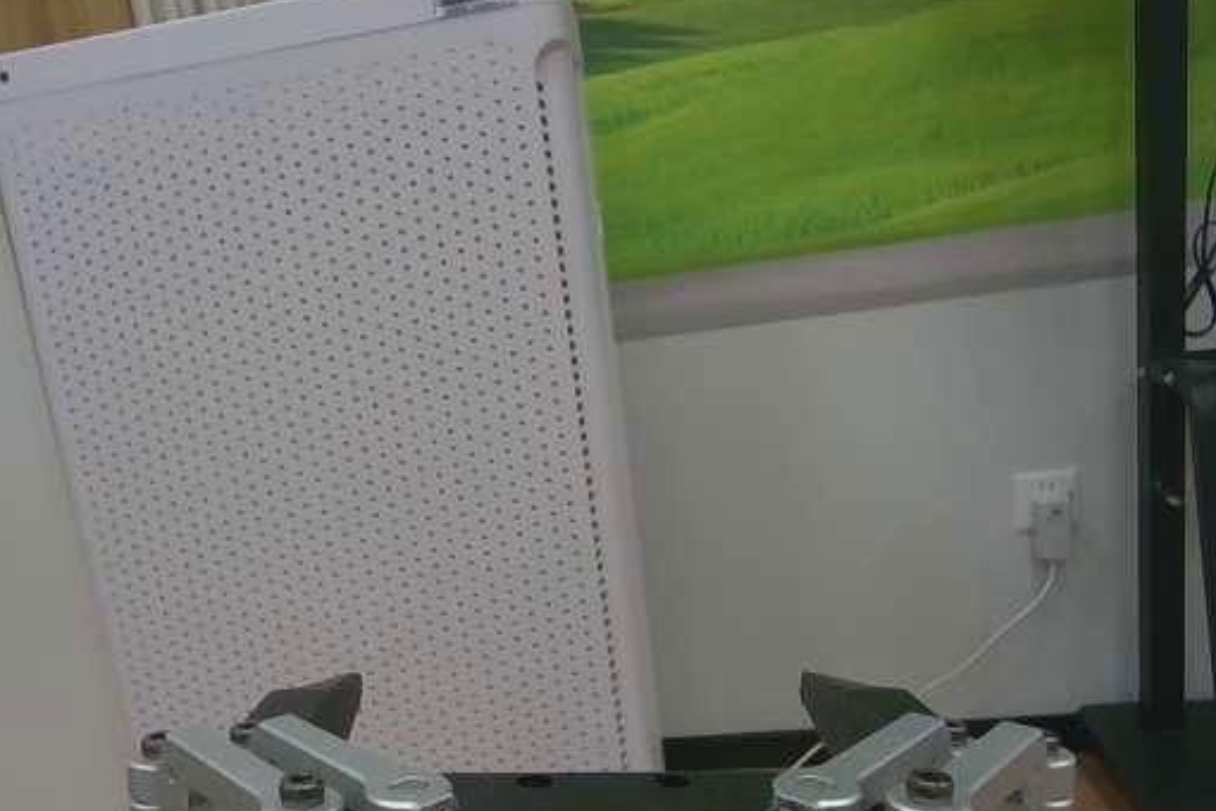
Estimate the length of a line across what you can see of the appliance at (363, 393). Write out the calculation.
Physical size ≈ 53.9 cm
Edge pixels: (58, 436), (613, 358)
Size in the image = √((613 - 58)² + (436 - 358)²) = 560 px
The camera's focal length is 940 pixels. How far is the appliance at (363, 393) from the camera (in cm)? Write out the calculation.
Distance = focal length · physical size / size in the image = 940 · 53.9 / 560 = 90.5 cm
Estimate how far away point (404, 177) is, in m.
0.811
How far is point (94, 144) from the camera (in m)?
0.838
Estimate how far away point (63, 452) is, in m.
0.908
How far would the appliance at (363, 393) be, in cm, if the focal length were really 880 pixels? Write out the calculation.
Distance = focal length · physical size / size in the image = 880 · 53.9 / 560 = 84.7 cm
